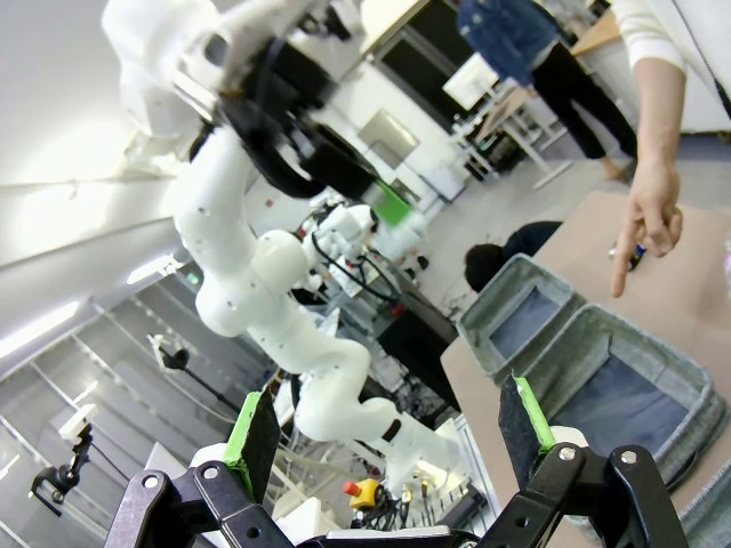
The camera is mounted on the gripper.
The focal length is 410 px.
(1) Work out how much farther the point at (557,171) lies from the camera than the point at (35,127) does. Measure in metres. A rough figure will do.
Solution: 2.0 m
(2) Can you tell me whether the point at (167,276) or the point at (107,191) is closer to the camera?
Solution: The point at (107,191)
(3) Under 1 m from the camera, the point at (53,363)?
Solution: No
